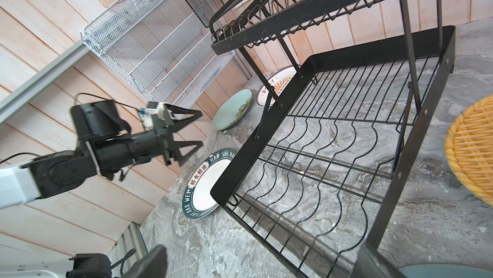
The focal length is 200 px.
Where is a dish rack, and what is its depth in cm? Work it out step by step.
Location: (149, 38)
Endpoints: (124, 78), (197, 16)
Size in the image = sqrt((197 - 124)**2 + (78 - 16)**2) = 96 px
Actual size ~ 28.8 cm
Depth = focal length * actual size / size in the image = 200 * 28.8 / 96 = 60.0 cm
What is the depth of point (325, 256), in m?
0.271
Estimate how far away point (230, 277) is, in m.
0.340
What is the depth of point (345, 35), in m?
0.548
